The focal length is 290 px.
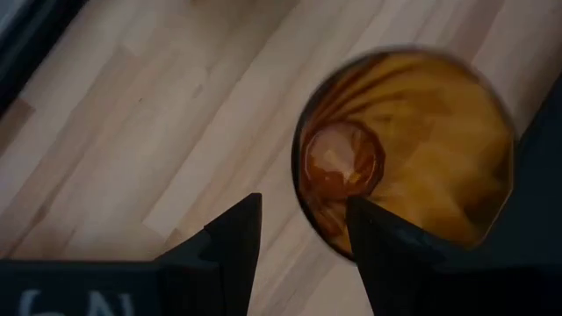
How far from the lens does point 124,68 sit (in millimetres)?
206

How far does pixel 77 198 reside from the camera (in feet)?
0.672

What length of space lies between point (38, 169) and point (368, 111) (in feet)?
0.809

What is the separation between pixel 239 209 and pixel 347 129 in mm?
147

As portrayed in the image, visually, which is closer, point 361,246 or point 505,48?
point 361,246

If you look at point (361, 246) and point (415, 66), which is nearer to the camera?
point (361, 246)

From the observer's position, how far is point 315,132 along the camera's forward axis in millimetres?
215

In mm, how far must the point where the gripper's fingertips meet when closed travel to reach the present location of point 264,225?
111

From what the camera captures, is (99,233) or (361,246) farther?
(99,233)

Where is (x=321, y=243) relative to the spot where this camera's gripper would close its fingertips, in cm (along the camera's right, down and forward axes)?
(1.9, 4.4, 10.7)

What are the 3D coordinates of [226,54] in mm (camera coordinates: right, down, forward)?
(-42, -78, 210)

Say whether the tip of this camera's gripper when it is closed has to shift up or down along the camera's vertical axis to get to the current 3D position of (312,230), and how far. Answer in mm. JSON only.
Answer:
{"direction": "down", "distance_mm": 34}

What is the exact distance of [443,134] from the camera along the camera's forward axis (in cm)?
21.9

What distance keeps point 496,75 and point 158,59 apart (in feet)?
0.856

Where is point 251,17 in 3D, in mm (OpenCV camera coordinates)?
(-24, -107, 211)

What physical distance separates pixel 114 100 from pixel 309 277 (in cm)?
19.6

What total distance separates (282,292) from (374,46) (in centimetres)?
20.1

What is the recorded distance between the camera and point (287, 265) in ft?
0.707

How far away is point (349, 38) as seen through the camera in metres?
0.216

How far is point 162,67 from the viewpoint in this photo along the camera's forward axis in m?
0.207

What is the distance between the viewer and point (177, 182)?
0.209 meters

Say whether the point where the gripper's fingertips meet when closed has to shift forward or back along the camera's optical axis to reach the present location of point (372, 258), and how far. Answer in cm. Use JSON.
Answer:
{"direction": "back", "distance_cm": 2.6}

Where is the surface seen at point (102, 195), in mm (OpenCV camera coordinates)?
(-132, 25, 206)

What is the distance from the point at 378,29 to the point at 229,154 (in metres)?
0.148

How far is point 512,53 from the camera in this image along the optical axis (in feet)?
0.732
